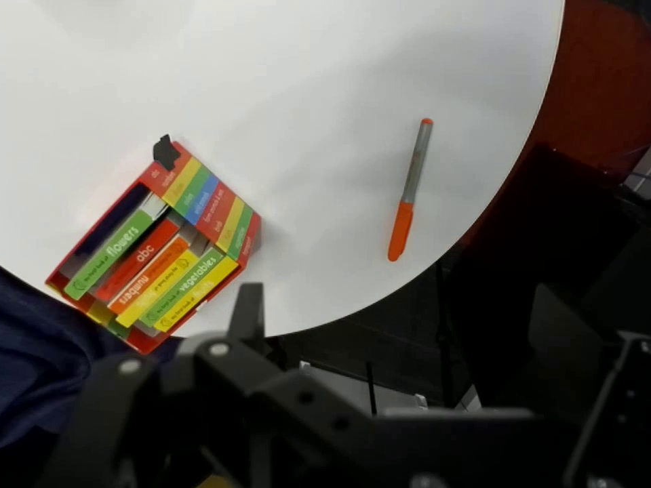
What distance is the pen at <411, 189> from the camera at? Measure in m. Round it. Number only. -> 0.45
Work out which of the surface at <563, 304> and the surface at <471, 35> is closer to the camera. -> surface at <563, 304>
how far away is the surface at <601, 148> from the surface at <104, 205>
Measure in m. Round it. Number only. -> 1.16
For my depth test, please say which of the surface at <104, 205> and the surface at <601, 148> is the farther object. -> surface at <601, 148>
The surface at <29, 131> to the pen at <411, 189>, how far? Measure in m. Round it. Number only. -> 0.35
